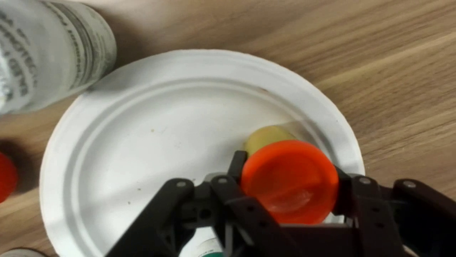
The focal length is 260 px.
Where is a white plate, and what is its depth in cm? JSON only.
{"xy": [157, 127], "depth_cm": 17.1}
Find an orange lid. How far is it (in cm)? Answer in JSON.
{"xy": [290, 177], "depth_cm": 13.6}
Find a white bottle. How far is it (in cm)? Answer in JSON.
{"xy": [57, 41], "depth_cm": 10.0}
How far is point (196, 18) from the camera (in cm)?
15.3
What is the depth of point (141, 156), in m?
0.180
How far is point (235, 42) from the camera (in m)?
0.159
